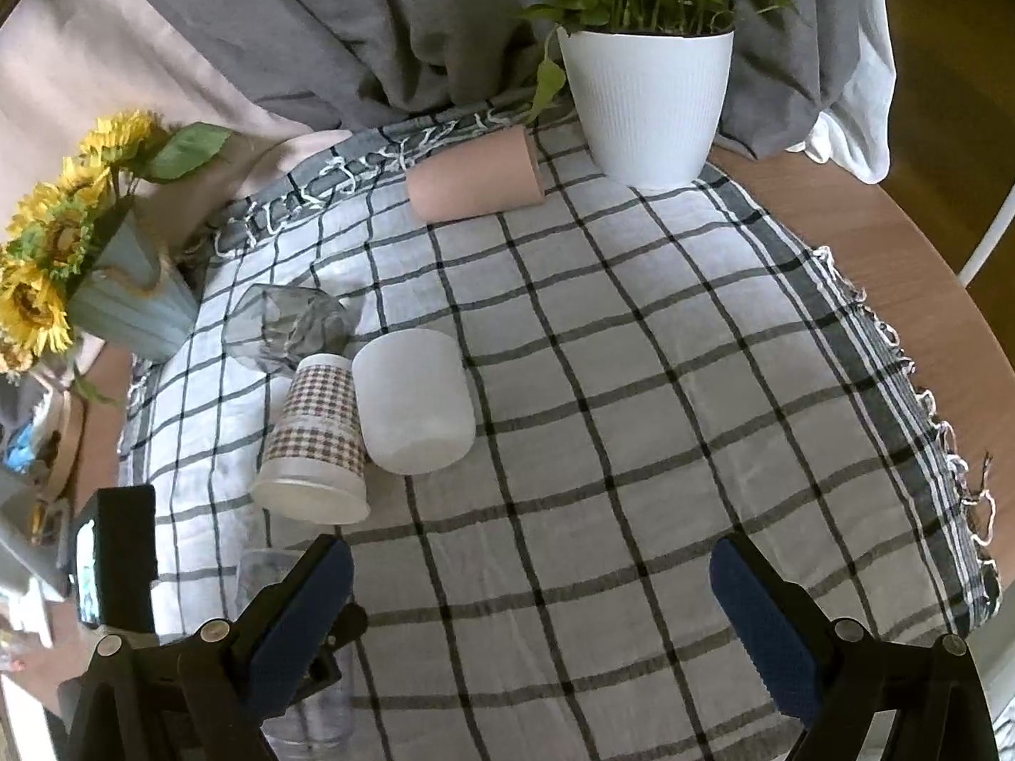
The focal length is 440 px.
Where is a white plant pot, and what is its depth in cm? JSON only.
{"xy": [649, 95], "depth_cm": 24.8}
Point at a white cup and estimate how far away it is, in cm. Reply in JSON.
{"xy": [415, 410], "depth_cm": 22.0}
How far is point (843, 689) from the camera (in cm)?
4.8
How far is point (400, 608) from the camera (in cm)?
23.0
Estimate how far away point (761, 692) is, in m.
0.175
